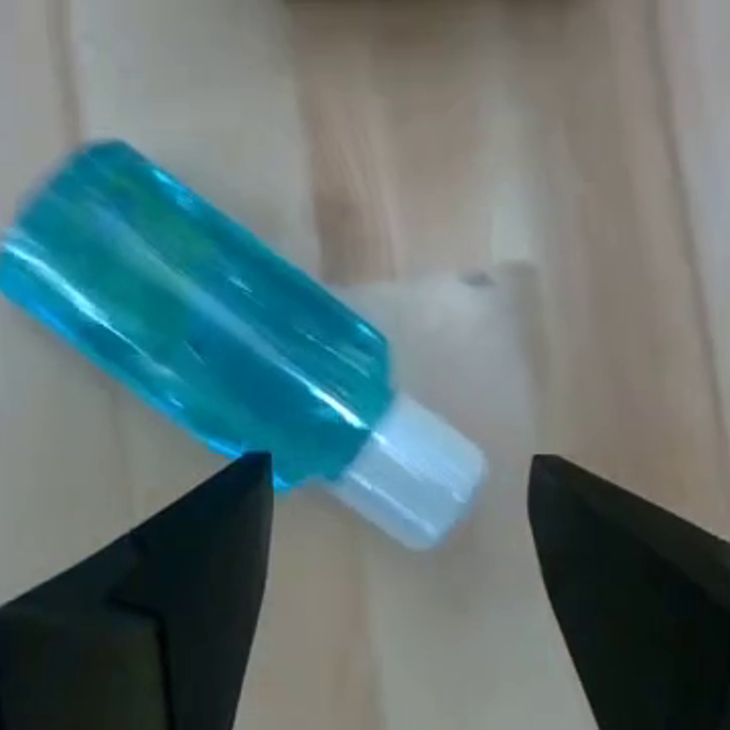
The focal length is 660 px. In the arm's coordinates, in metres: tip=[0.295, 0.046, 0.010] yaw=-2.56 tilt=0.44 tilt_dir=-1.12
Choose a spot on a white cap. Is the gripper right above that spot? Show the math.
White cap: pixel (410, 473)
Going straight down, the gripper lands at: (394, 474)
Error right in the image ≈ 0.002 m
Error up in the image ≈ 0.000 m
Image right, in the arm's axes = (cos(yaw), sin(yaw)) = (cos(-2.56), sin(-2.56)) = (-0.836, -0.549)
Image up, in the arm's axes = (-sin(yaw), cos(yaw)) = (0.549, -0.836)
Move = error right × image right + error up × image up = 0.002 × (-0.836, -0.549) + 0.000 × (0.549, -0.836) = (-0.002, -0.001) m
Target = tip + move = (0.295, 0.046) + (-0.002, -0.001) = (0.293, 0.045) m
Distance to move = √((-0.002)² + (-0.001)²) = 0.002 m
Lined up (within 0.02 m)? 0.002 < 0.02, so yes
